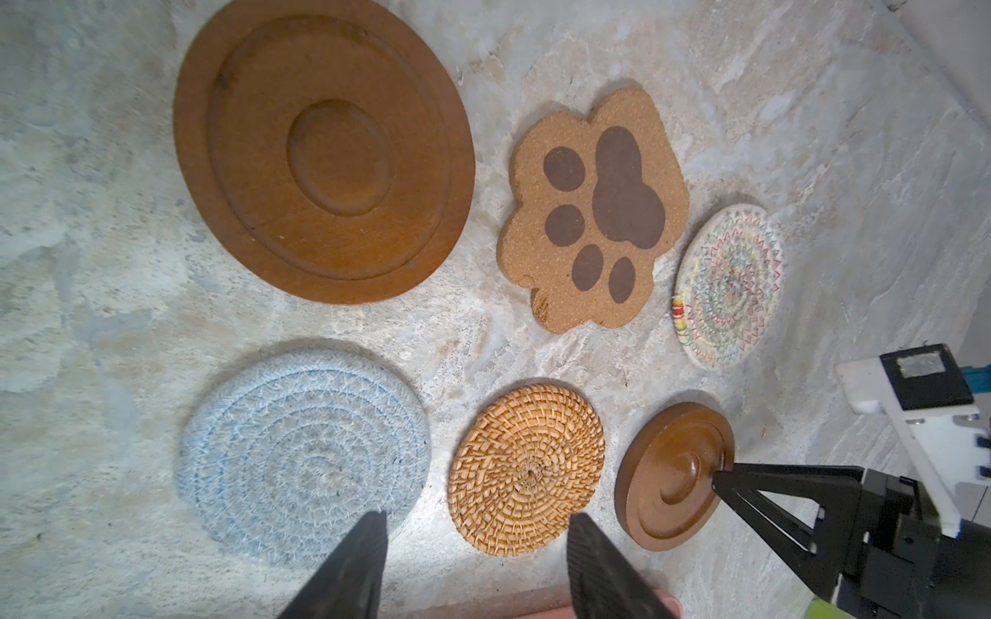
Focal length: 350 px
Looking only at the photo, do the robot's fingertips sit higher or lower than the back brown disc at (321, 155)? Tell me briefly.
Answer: The robot's fingertips are lower in the photo.
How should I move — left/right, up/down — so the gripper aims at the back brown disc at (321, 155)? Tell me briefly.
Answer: Move 6.1 cm to the left and 8.3 cm up.
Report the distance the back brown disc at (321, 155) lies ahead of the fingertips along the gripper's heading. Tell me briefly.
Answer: 9.2 cm in the pointing direction.
